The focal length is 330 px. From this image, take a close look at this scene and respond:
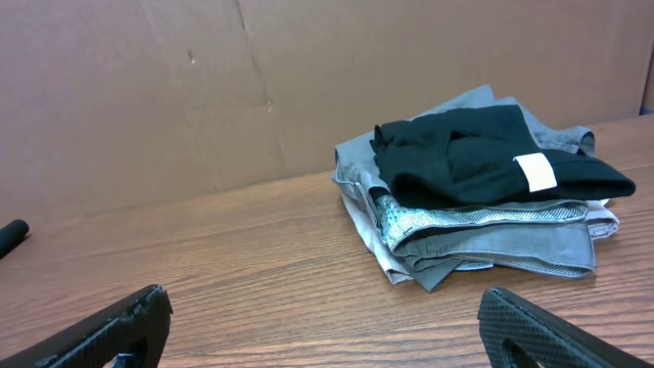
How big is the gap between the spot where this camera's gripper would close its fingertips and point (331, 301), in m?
0.263

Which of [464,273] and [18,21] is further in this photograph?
[18,21]

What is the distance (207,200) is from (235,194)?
0.054 meters

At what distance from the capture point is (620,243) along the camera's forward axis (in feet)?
1.084

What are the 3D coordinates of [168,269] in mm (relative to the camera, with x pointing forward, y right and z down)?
(453, -214, 119)

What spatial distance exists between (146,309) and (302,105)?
536 mm

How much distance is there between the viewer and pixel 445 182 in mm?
295

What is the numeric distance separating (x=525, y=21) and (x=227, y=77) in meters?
0.501

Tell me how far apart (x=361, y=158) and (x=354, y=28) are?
248 millimetres

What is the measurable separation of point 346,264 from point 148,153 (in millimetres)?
457

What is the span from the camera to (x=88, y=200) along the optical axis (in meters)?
0.675

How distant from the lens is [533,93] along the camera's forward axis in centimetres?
58.5

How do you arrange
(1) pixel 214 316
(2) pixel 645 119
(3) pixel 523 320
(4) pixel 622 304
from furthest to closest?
1. (2) pixel 645 119
2. (1) pixel 214 316
3. (4) pixel 622 304
4. (3) pixel 523 320

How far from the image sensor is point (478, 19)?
0.532 meters

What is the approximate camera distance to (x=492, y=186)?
0.306 m

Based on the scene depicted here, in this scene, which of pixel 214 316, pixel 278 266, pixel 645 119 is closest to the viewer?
pixel 214 316

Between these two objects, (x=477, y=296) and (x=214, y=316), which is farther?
(x=214, y=316)

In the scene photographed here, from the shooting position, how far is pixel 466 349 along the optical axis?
0.266 m

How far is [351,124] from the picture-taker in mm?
607

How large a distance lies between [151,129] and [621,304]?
0.683m

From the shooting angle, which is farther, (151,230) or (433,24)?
(151,230)

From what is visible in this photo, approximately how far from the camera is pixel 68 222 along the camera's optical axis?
677 mm

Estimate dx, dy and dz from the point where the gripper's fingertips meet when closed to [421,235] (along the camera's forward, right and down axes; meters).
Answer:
(0.214, 0.091, 0.015)

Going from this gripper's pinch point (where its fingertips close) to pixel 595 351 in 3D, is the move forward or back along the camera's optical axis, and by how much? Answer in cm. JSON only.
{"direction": "back", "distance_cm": 3.6}

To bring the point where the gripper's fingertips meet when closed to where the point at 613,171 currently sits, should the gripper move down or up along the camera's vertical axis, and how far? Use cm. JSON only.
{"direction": "up", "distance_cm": 4.5}

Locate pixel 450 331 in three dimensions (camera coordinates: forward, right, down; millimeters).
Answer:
(283, 108, 128)

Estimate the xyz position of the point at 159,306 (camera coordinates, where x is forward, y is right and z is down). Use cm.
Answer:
(9.0, -4.5, 3.4)
